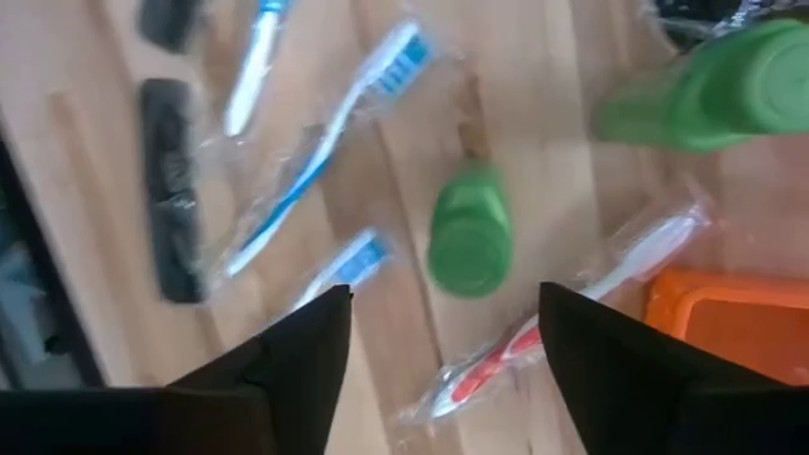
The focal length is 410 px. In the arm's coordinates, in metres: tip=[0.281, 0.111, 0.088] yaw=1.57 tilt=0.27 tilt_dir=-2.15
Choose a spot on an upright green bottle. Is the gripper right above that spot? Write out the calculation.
Upright green bottle: pixel (469, 235)
Spot straight below the gripper: (452, 297)
Error right in the image ≈ 0.004 m
Error up in the image ≈ 0.017 m
Image right, in the arm's axes = (cos(yaw), sin(yaw)) = (cos(1.57), sin(1.57)) = (0.001, 1.000)
Image up, in the arm's axes = (-sin(yaw), cos(yaw)) = (-1.000, 0.001)
Move = error right × image right + error up × image up = 0.004 × (0.001, 1.000) + 0.017 × (-1.000, 0.001) = (-0.017, 0.004) m
Goal = tip + move = (0.281, 0.111) + (-0.017, 0.004) = (0.264, 0.115) m
Length of the move = √((-0.017)² + 0.004²) = 0.017 m
Lined up (within 0.02 m)? 0.017 < 0.02, so yes
